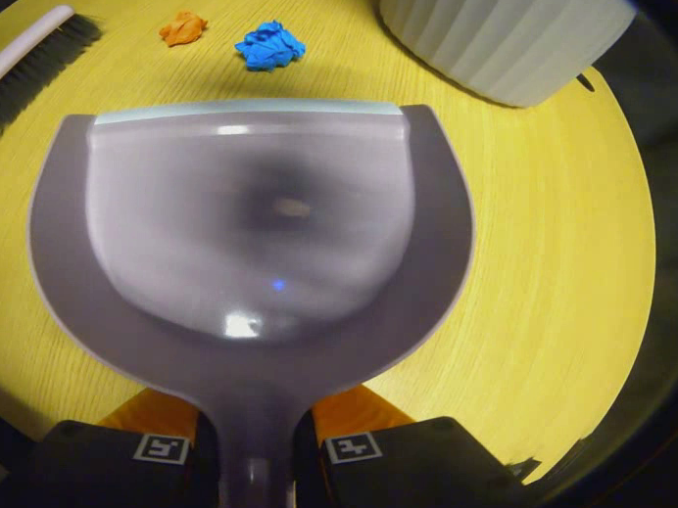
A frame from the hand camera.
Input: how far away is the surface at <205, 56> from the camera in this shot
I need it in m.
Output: 0.152 m.
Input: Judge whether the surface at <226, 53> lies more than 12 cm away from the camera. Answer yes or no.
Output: Yes.
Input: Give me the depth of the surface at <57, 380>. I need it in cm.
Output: 10.8 cm.
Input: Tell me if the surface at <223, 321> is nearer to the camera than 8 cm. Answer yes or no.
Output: No.
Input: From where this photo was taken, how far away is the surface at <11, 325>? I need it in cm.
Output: 10.2 cm.
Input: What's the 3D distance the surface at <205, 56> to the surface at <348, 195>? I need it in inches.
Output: 5.6 in.
